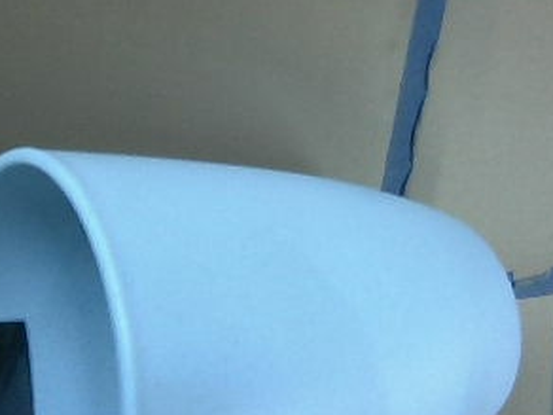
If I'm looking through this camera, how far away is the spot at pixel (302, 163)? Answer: around 22.4cm
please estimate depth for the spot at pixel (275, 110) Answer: around 21.4cm
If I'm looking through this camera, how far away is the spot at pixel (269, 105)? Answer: around 21.3cm
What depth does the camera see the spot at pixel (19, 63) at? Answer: around 17.7cm
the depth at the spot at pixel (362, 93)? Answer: around 22.6cm
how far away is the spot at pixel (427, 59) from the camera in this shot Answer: around 23.4cm
